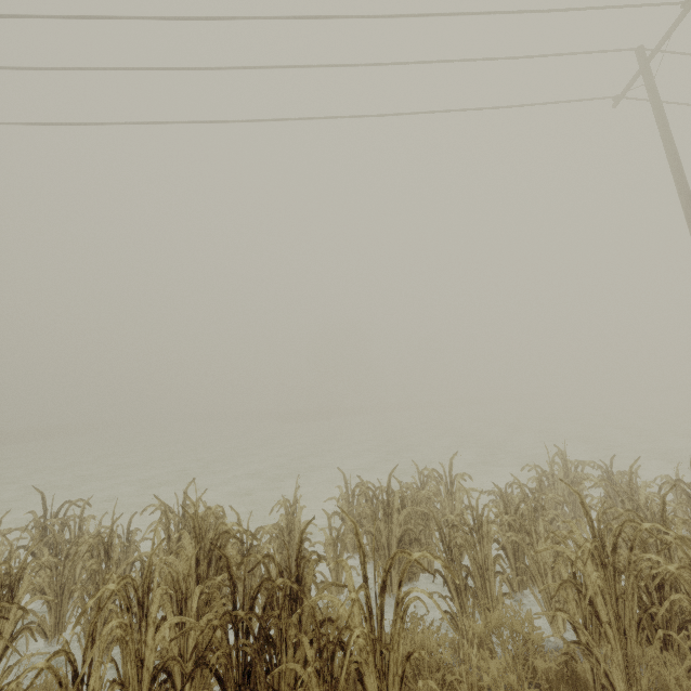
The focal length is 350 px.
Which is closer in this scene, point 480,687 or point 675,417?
point 480,687

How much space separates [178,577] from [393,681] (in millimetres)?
1871

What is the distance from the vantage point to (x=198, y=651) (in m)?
2.94

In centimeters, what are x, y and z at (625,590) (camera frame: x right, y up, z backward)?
(239, -210, -295)

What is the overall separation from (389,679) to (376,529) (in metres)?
3.20

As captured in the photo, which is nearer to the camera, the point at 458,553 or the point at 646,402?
the point at 458,553

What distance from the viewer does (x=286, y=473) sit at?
1715cm

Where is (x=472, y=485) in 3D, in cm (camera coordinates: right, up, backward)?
(453, -503, -1233)

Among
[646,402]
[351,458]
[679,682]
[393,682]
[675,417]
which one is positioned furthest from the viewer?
[646,402]

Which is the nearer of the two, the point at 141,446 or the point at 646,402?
the point at 141,446

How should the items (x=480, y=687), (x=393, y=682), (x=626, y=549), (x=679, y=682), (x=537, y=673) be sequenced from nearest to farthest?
1. (x=393, y=682)
2. (x=679, y=682)
3. (x=480, y=687)
4. (x=537, y=673)
5. (x=626, y=549)

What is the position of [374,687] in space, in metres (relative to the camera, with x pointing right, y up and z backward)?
(0.19, -2.30, -2.32)

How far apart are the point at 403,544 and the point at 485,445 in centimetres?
1828

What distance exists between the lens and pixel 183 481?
17044 millimetres

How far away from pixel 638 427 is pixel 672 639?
2854 cm

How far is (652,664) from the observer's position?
281 centimetres

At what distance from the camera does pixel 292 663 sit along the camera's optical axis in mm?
2439

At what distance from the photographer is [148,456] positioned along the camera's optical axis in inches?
1074

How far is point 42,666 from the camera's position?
2069mm

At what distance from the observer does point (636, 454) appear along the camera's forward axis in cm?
1539
